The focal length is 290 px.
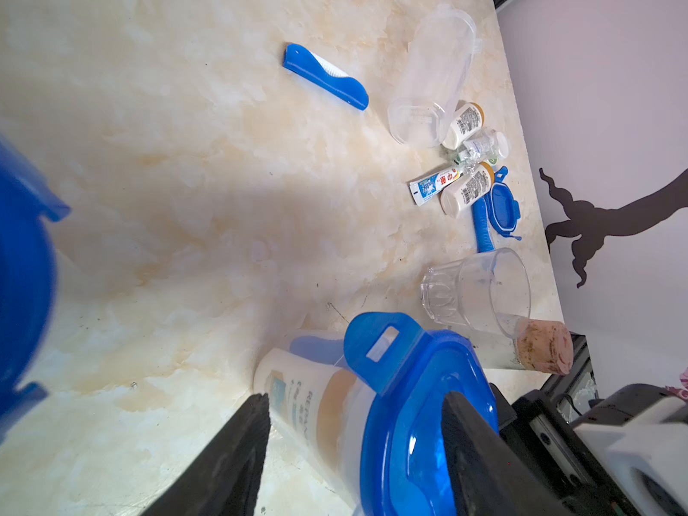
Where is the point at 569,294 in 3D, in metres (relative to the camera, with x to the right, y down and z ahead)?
(0.513, 0.078, 0.643)

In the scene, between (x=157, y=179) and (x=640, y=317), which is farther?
(x=640, y=317)

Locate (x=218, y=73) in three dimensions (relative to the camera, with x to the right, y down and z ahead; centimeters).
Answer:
(-10.0, -13.9, 23.0)

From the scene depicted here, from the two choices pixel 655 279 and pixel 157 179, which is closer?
pixel 157 179

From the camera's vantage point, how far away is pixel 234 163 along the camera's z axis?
0.230 m

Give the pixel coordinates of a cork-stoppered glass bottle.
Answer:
[477,294]

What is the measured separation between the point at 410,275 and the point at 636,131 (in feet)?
1.773

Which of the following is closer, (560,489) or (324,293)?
(560,489)

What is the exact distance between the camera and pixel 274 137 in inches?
9.95

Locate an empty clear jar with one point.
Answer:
(432,81)

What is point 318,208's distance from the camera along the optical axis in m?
0.271

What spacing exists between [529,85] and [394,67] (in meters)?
0.454

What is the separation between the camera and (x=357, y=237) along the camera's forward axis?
0.966 ft

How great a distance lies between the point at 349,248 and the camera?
28.7cm

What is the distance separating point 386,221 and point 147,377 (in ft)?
0.800

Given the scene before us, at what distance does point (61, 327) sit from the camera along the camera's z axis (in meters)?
0.166

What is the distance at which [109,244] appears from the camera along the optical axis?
18.1cm

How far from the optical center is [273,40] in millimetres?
263

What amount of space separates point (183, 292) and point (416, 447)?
0.558ft
